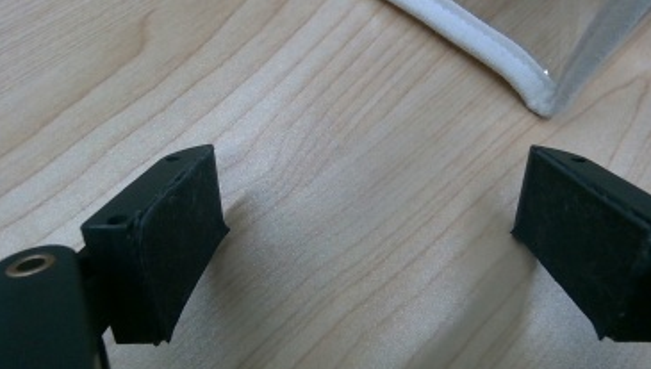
sensor-to-point (x=350, y=280) distance: 10.4 centimetres
measured depth of point (x=214, y=52): 13.3 centimetres
point (x=27, y=168) depth (from camera): 11.9 centimetres
distance from point (x=546, y=168) to point (x=27, y=168): 14.2 centimetres
camera range to point (x=420, y=143): 11.8 centimetres
more remote of point (x=546, y=168) and point (x=214, y=97): point (x=214, y=97)
